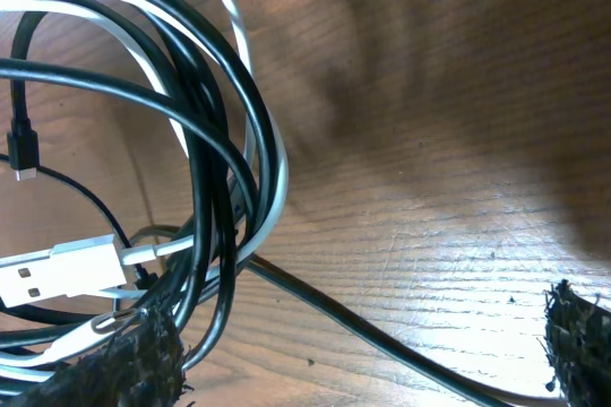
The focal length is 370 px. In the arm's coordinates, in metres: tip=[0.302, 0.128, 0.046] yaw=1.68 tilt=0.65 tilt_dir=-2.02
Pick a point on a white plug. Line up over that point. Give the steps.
White plug: at (76, 269)
Where the gripper would land: (433, 278)
Gap right in the image ≈ -0.107 m
Gap up in the image ≈ 0.005 m
Image right, in the arm's axes = (cos(yaw), sin(yaw)) = (cos(1.68), sin(1.68)) = (-0.109, 0.994)
Image up, in the arm's axes = (-sin(yaw), cos(yaw)) = (-0.994, -0.109)
Move = gap right × image right + gap up × image up = -0.107 × (-0.109, 0.994) + 0.005 × (-0.994, -0.109) = (0.007, -0.107) m
Goal = tip + move = (0.302, 0.128) + (0.007, -0.107) = (0.309, 0.021) m
Length of the move = √(0.007² + (-0.107)²) = 0.107 m
Lined up already (within 0.02 m)? 0.107 ≥ 0.02, so no
